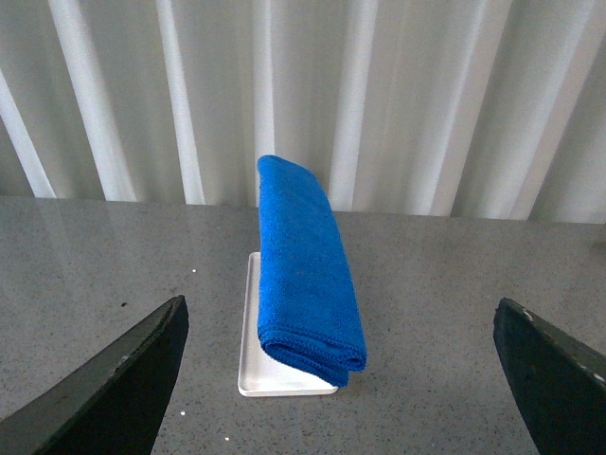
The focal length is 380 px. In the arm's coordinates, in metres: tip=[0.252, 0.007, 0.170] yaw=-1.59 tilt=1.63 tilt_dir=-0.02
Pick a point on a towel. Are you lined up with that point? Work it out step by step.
Towel: at (303, 266)
Spot straight below the gripper: below the image
Gap right in the image ≈ -0.003 m
Gap up in the image ≈ 0.218 m
Image right, in the arm's axes = (cos(yaw), sin(yaw)) = (cos(-1.59), sin(-1.59)) = (-0.019, -1.000)
Image up, in the arm's axes = (-sin(yaw), cos(yaw)) = (1.000, -0.019)
Move = gap right * image right + gap up * image up = -0.003 * (-0.019, -1.000) + 0.218 * (1.000, -0.019) = (0.218, -0.001) m
Target = tip + move = (0.252, 0.007) + (0.218, -0.001) = (0.470, 0.006) m
Distance to move = sqrt(0.218^2 + (-0.001)^2) = 0.218 m
Lined up (within 0.02 m)? 0.218 >= 0.02, so no
